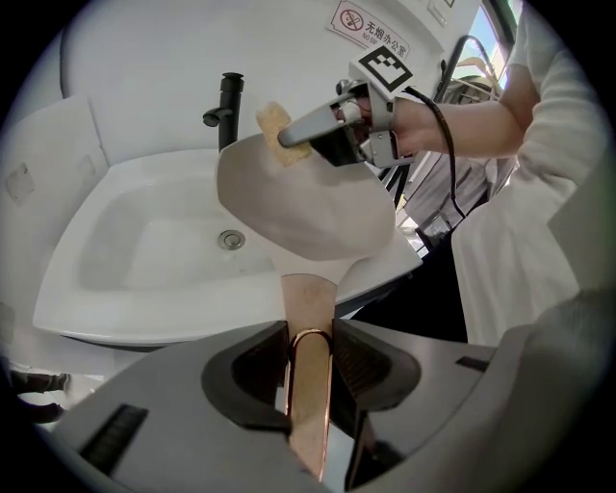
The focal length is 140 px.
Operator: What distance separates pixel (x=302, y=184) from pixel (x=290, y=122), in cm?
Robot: Approximately 15.3 cm.
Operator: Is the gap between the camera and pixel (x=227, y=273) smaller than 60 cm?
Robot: Yes.
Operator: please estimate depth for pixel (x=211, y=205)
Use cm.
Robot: Approximately 29.6 cm.
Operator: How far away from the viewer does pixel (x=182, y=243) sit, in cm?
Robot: Approximately 26.0 cm.
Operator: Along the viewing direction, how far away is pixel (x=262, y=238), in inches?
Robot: Approximately 5.4 in.
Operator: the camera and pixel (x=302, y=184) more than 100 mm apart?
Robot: Yes.
